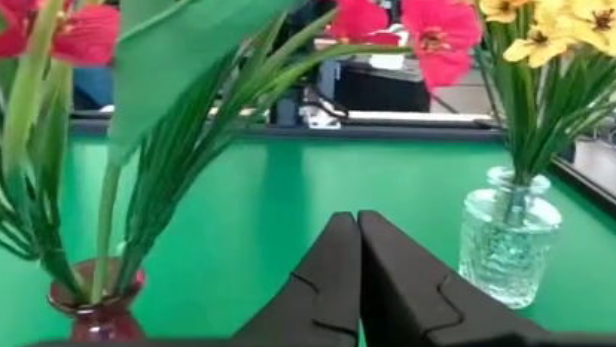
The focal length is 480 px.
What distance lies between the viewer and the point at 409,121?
33.38 inches

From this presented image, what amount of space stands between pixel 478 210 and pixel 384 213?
177 millimetres

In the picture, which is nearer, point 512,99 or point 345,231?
point 345,231

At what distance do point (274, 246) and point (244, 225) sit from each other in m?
0.050

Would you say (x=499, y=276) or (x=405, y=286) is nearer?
(x=405, y=286)

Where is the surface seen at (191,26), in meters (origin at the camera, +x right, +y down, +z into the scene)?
(-0.023, -0.028, 0.092)

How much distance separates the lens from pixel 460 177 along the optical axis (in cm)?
65.2

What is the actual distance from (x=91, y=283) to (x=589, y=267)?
439 millimetres

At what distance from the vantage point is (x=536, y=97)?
0.322 meters

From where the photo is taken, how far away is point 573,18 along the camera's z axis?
0.211 m

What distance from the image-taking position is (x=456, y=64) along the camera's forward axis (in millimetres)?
163

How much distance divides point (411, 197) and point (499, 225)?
0.227 meters

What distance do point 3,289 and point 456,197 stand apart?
0.478 meters

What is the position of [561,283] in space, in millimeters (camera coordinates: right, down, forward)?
(223, 97, 432)

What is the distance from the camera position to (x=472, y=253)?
0.392 meters

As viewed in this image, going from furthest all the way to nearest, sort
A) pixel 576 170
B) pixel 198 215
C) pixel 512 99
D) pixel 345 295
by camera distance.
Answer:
pixel 576 170
pixel 198 215
pixel 512 99
pixel 345 295

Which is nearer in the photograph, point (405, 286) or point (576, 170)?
point (405, 286)

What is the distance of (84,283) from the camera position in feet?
0.703

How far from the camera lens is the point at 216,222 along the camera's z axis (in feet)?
1.644

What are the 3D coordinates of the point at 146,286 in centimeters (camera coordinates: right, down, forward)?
(-13.3, 9.3, 39.8)

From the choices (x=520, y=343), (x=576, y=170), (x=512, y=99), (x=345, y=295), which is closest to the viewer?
(x=520, y=343)

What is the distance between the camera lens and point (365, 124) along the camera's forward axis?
825mm

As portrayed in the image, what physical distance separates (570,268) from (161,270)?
0.374 metres
